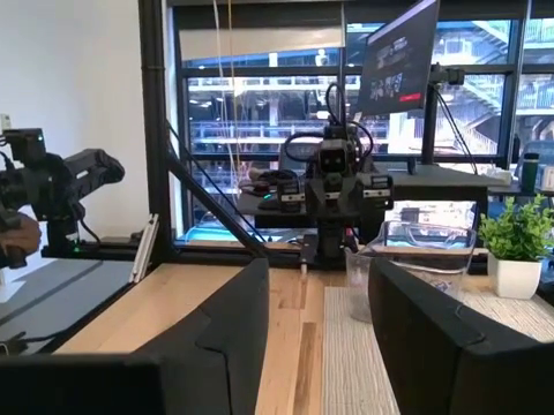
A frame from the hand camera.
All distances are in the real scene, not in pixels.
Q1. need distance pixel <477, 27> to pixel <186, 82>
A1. 2.40 m

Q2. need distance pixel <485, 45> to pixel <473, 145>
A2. 0.79 m

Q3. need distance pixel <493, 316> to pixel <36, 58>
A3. 2.47 m

